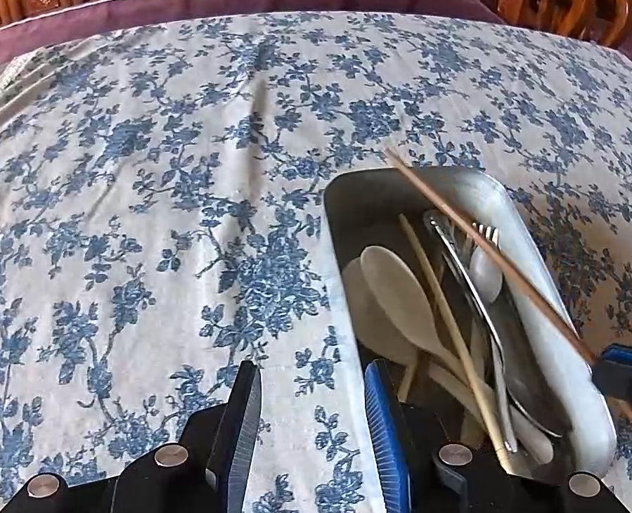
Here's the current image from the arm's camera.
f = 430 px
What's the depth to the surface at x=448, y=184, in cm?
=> That's 27.5 cm.
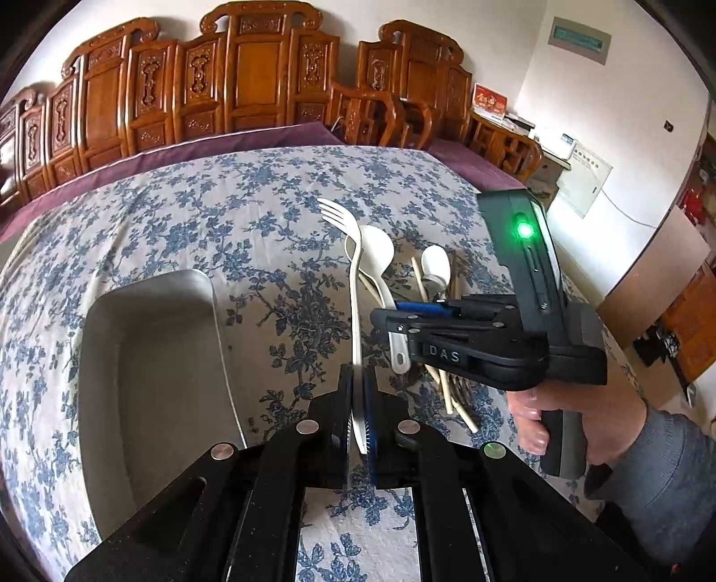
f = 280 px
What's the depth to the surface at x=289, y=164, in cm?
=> That's 45.5 cm.
